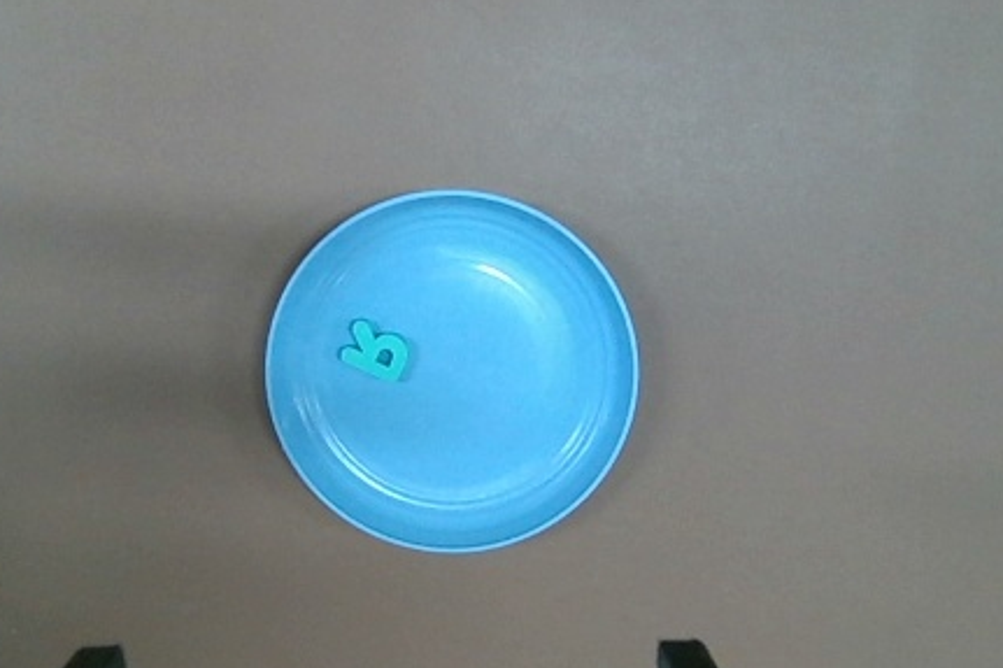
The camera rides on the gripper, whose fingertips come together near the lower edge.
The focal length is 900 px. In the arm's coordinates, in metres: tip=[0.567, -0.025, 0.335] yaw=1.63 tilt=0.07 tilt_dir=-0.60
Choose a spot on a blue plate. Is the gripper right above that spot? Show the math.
Blue plate: pixel (452, 371)
Spot straight below the gripper: (452, 334)
Error right in the picture ≈ 0.000 m
Error up in the picture ≈ -0.020 m
Picture right, in the arm's axes = (cos(yaw), sin(yaw)) = (cos(1.63), sin(1.63)) = (-0.059, 0.998)
Picture up, in the arm's axes = (-sin(yaw), cos(yaw)) = (-0.998, -0.059)
Move = error right × picture right + error up × picture up = 0.000 × (-0.059, 0.998) + (-0.020) × (-0.998, -0.059) = (0.020, 0.001) m
New position = tip + move = (0.567, -0.025) + (0.020, 0.001) = (0.587, -0.024) m
Distance to move = √(0.020² + 0.001²) = 0.02002 m
Lined up (within 0.02 m)? 0.02002 ≥ 0.02, so no
